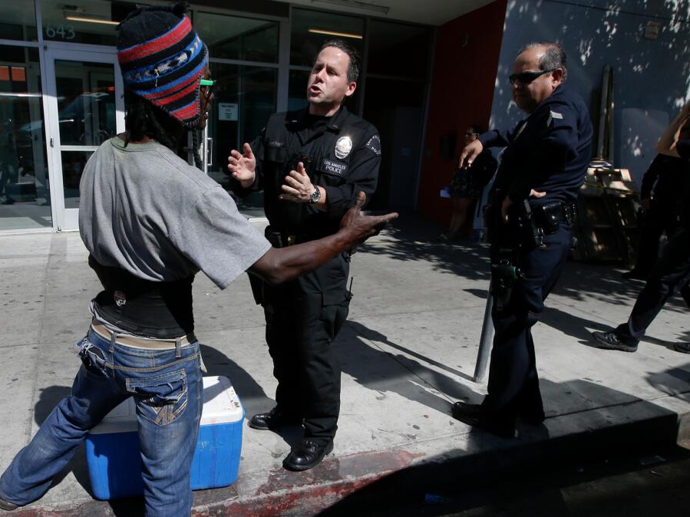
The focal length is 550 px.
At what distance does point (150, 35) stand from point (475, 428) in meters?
2.75

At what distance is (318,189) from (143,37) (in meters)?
1.02

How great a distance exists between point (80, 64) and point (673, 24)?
364 inches

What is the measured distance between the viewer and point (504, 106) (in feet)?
27.5

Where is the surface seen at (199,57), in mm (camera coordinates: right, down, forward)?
(-460, -635, 1710)

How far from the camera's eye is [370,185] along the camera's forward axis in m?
2.69

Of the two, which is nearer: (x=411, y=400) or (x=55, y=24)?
(x=411, y=400)

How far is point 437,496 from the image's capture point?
2979 mm

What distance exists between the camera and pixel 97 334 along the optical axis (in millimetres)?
1907

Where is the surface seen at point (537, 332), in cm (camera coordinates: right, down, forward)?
(171, 66, 488)

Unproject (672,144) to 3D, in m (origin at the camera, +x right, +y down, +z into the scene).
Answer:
(3.01, -1.05, 5.09)

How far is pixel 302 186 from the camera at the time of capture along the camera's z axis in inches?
89.4

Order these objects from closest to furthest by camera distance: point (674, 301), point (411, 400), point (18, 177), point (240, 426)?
1. point (240, 426)
2. point (411, 400)
3. point (674, 301)
4. point (18, 177)

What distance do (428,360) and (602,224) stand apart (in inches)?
200

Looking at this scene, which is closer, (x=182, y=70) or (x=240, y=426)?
(x=182, y=70)

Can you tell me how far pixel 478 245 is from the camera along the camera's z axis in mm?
8535

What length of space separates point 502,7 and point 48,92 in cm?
642

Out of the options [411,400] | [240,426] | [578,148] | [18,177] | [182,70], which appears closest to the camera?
[182,70]

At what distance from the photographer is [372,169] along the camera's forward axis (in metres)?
2.69

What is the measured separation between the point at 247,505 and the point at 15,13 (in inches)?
281

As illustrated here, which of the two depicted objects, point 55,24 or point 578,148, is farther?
point 55,24

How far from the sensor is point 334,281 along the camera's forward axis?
8.57ft

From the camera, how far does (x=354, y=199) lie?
260cm
